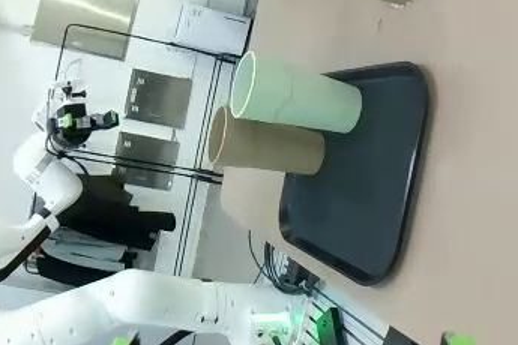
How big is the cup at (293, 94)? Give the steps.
Real size ≈ 17.5 cm
Opposite edges: (232, 82), (360, 108)
Size in pixels = √((360 − 232)² + (108 − 82)²) = 131 px
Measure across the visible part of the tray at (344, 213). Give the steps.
Real size ≈ 26.6 cm
Opposite edges: (330, 265), (380, 66)
Size in pixels = √((380 − 330)² + (265 − 66)²) = 205 px
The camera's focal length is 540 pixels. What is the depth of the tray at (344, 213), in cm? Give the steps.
Distance from the camera = focal length × real size / size in pixels = 540 × 26.6 / 205 = 70.1 cm
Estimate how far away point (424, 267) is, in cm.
53.5
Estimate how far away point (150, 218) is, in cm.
427.8
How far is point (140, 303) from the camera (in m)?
0.956
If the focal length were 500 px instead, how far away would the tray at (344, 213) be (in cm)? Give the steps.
Distance from the camera = focal length × real size / size in pixels = 500 × 26.6 / 205 = 64.9 cm
